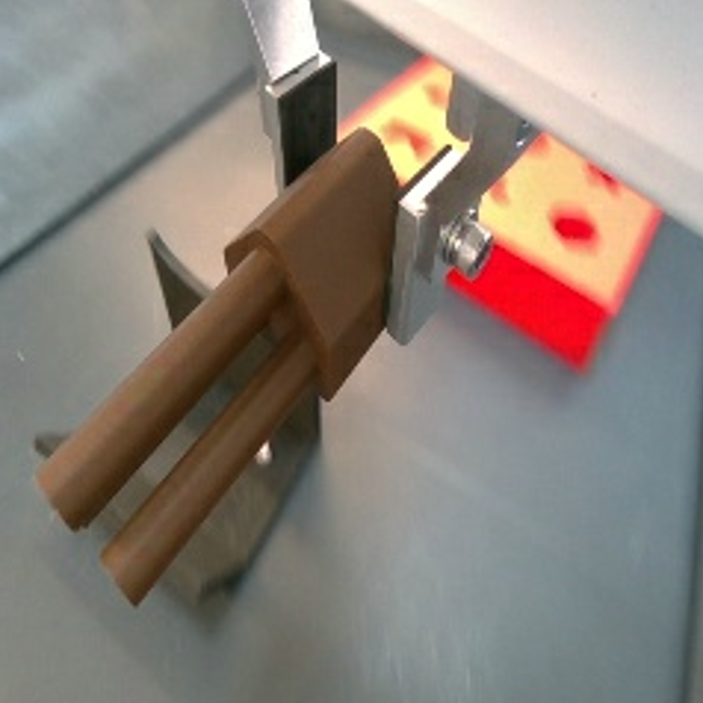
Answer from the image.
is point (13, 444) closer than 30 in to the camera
yes
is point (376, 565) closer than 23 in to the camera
yes
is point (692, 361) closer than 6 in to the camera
no
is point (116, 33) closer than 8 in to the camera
no
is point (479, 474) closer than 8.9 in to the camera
no
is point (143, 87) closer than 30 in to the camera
yes
